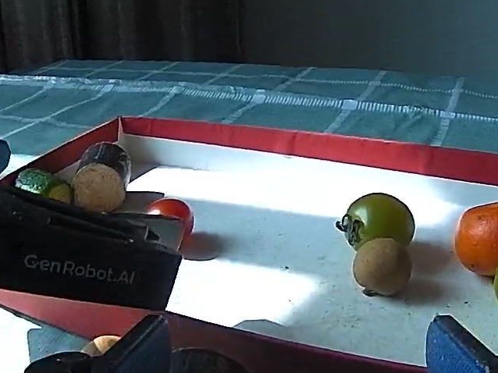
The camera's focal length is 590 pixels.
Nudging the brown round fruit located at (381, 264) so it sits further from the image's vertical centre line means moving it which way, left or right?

Right

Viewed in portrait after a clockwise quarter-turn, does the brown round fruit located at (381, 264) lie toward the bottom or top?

Bottom

